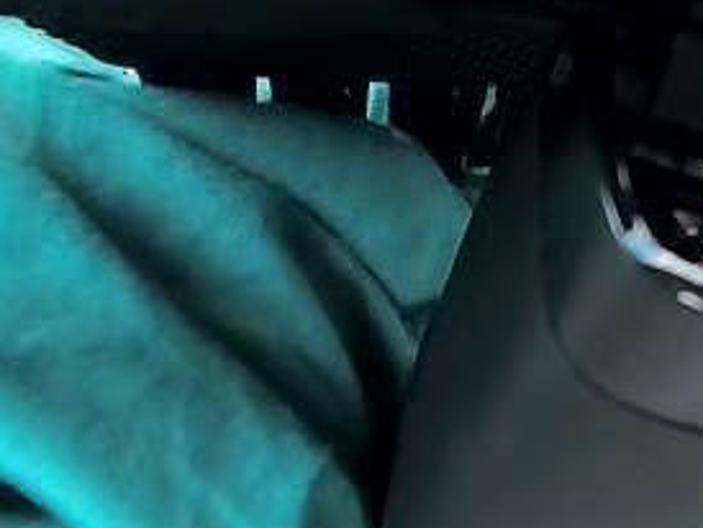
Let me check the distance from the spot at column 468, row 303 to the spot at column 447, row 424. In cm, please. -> roughly 1.2 cm
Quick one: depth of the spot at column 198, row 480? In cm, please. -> roughly 8.2 cm
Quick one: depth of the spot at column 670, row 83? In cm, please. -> roughly 6.0 cm
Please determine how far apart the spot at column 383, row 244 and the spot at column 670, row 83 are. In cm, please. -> roughly 3.8 cm
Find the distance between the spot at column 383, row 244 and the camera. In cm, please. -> roughly 8.9 cm
